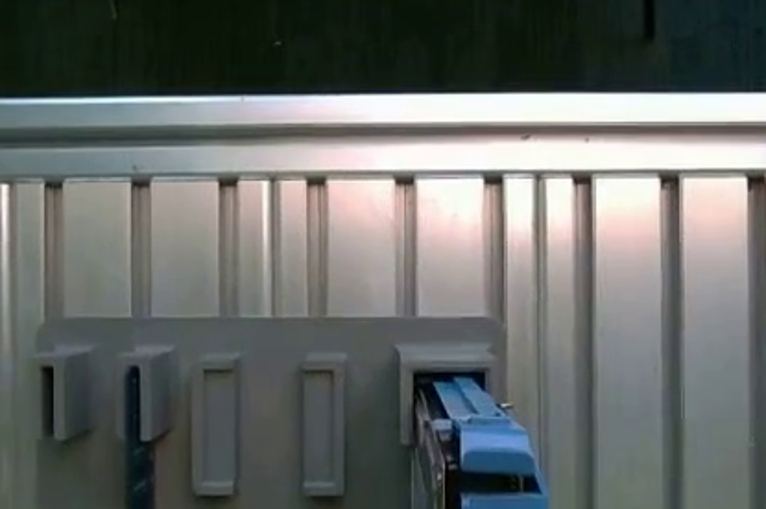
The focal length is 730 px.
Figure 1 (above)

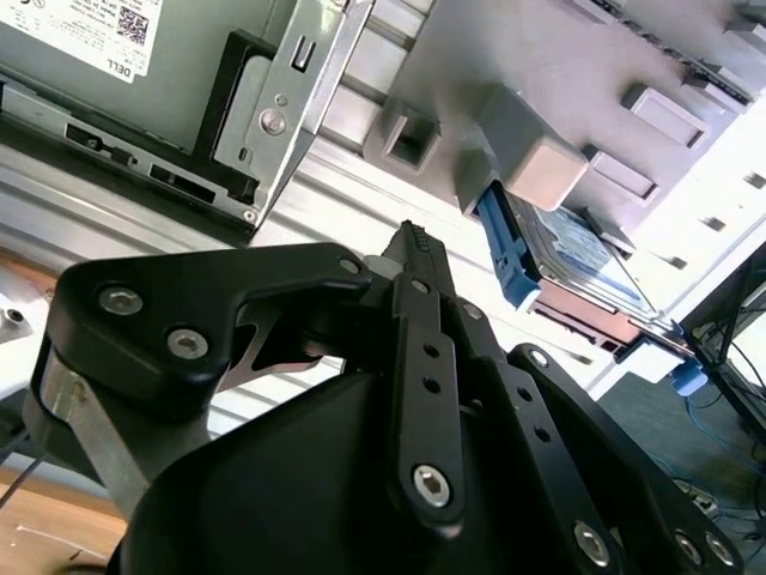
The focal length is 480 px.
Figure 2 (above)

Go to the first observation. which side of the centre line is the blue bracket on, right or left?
right
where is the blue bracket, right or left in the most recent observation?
right
